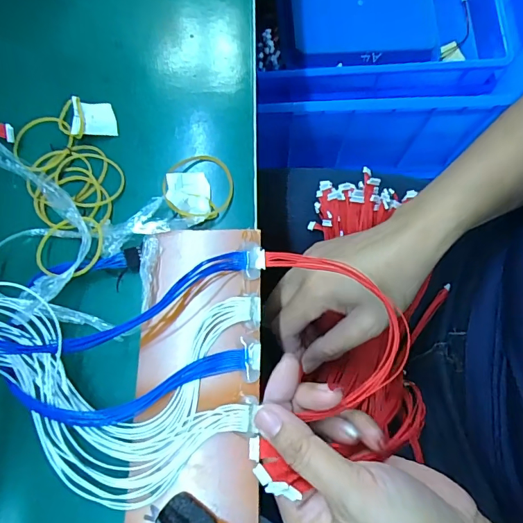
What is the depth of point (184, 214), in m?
0.284
